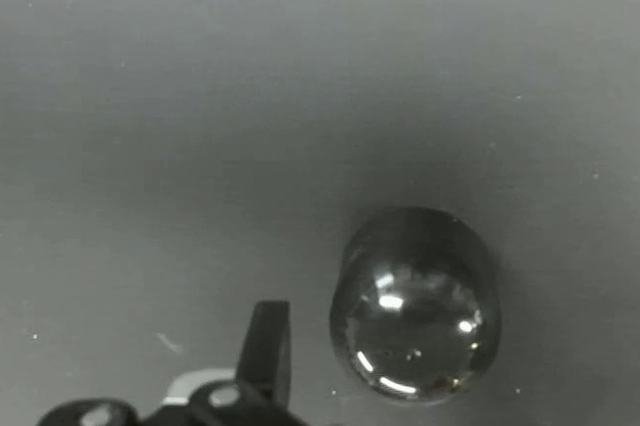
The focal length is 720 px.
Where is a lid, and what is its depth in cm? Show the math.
Pixel: (416, 316)
Edges: (332, 304), (498, 304)
Span in pixels = 498 - 332 = 166 px
Real span: about 4.8 cm
Distance from the camera = focal length * real span / span in pixels = 720 * 4.8 / 166 = 20.8 cm
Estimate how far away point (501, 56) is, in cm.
21.9
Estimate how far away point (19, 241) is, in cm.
26.0
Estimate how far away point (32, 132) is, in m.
0.24
